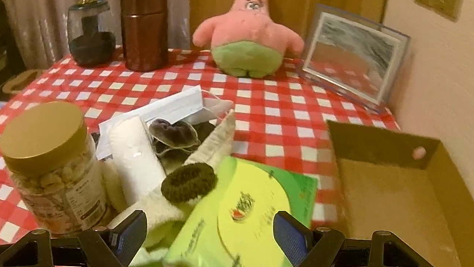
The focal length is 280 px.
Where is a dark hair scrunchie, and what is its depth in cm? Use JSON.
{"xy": [189, 182], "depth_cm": 24.3}
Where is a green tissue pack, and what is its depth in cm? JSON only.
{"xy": [243, 222], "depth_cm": 20.9}
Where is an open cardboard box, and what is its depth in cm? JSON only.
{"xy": [394, 174], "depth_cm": 35.7}
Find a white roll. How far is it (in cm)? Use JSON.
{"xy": [136, 156], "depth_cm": 30.4}
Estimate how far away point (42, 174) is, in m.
0.211
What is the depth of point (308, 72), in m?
0.575
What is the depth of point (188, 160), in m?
0.291
